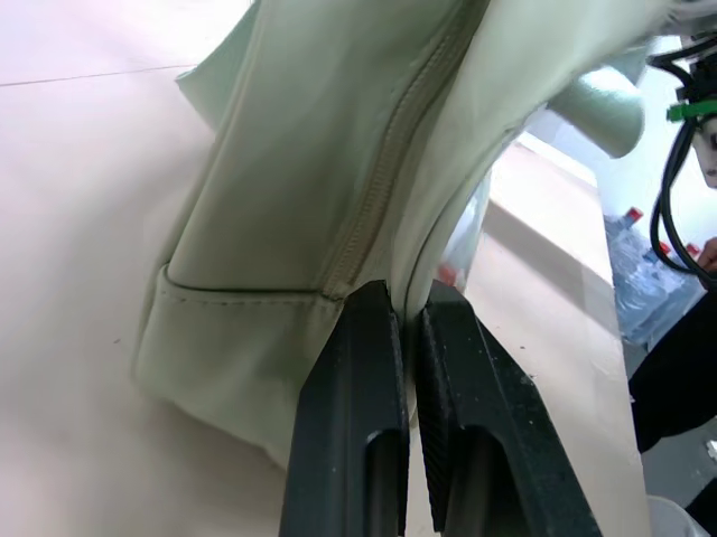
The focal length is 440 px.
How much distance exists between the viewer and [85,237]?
17.0cm

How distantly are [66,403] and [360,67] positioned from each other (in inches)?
4.76

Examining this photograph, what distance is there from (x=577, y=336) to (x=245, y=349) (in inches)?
9.33

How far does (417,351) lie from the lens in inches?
3.01

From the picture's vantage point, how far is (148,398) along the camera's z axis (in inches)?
5.10

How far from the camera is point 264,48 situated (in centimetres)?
9.1

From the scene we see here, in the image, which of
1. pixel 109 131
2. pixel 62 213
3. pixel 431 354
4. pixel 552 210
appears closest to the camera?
pixel 431 354

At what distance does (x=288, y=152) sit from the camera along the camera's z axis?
0.10m

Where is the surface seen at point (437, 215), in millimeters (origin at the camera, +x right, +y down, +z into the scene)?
(13, -9, 75)

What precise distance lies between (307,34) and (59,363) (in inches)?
4.64

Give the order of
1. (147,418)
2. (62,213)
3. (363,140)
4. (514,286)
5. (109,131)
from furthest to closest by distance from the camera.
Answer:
(514,286) > (109,131) > (62,213) > (147,418) > (363,140)

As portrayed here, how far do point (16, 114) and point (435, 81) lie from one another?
0.21 m

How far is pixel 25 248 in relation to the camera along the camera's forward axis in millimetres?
156

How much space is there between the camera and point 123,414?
0.13m

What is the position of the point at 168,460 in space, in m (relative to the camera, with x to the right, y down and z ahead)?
(-0.054, 0.054, 0.122)

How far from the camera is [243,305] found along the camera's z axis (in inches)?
4.36

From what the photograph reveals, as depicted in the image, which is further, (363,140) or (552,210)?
(552,210)

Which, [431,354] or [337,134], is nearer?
[431,354]

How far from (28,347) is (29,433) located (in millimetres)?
28

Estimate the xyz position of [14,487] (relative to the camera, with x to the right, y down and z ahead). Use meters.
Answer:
(-0.086, 0.054, 0.107)

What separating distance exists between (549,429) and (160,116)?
0.27 meters

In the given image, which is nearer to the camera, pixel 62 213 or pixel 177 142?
pixel 62 213

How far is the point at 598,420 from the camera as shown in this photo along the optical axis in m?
0.23
